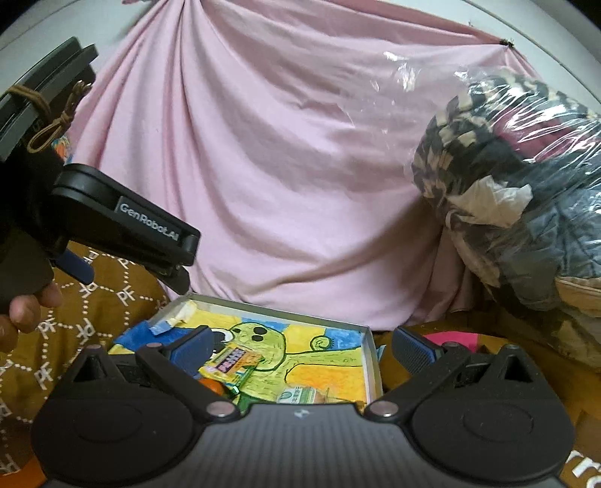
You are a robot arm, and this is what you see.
**By how much does the camera's distance to the yellow bar at column 229, row 364 exceed its distance to the green-labelled bread pack at column 300, row 396? (in cm) Roughly is fine.**
6 cm

**Pixel column 197, row 340 or pixel column 321, row 343, which one's closer?**
pixel column 197, row 340

**Estimate the true distance between the yellow bar at column 229, row 364 and the green-labelled bread pack at column 300, row 396. (in cm) Roughly is fine.**
11 cm

**Pixel column 409, row 202 — depth? (in cm) Roughly is fine.**
52 cm

**What's the depth of pixel column 448, row 88 in this frame? (in cm) Roughly is fine.**
35 cm

